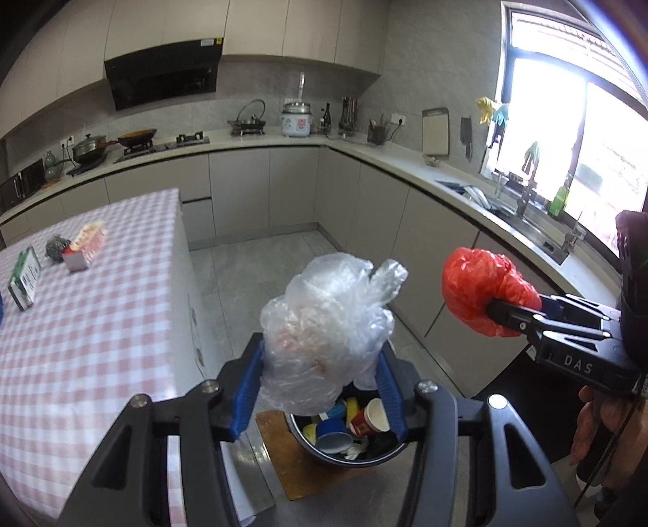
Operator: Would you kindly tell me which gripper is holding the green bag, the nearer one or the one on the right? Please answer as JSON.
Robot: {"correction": "The bag is red, not green", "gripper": "the one on the right"}
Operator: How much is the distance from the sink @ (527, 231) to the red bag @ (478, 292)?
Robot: My estimate is 120.2 cm.
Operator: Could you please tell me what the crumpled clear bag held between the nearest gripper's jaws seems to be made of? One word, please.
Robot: Plastic
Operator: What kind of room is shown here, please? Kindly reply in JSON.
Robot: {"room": "kitchen"}
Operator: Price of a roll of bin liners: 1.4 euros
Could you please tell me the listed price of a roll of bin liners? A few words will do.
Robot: 1.4 euros
